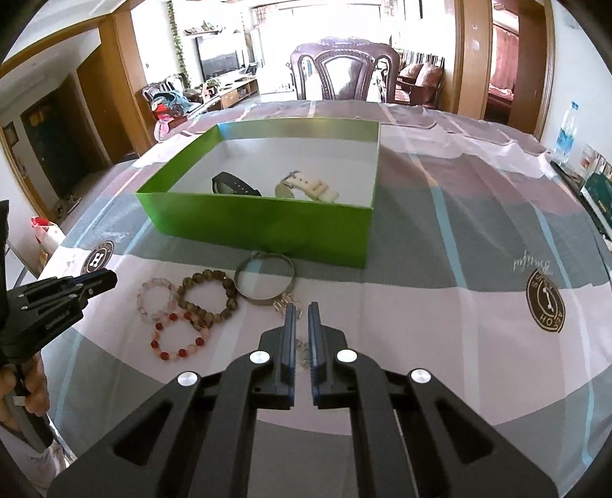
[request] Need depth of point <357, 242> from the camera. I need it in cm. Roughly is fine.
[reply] 20
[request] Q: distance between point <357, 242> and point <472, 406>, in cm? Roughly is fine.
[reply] 17
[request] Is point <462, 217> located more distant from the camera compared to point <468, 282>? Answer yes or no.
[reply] yes
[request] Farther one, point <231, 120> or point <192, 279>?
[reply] point <231, 120>
